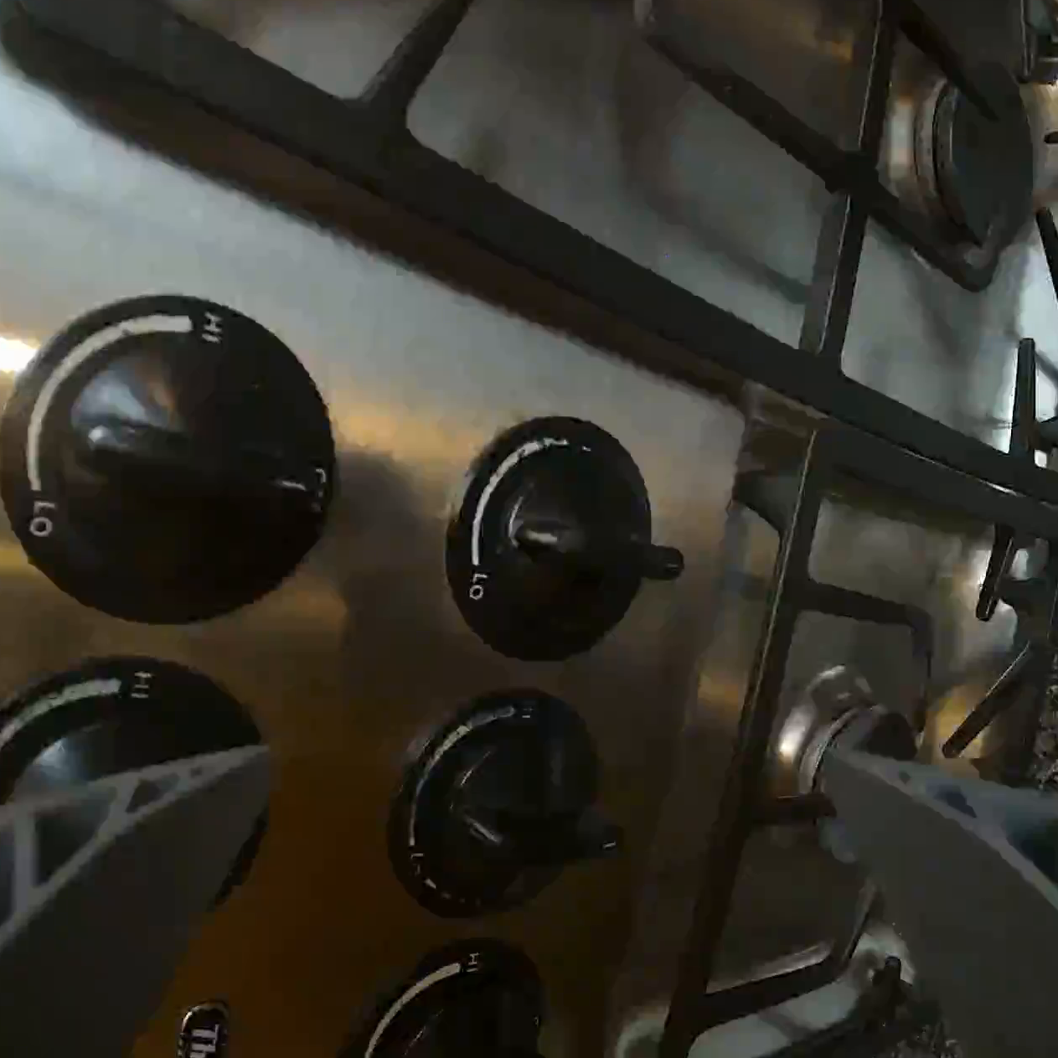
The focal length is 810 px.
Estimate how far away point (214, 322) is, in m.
0.165
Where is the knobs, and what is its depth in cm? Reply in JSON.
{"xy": [167, 455], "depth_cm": 14.3}
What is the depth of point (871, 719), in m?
0.339
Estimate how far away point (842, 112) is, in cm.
25.8
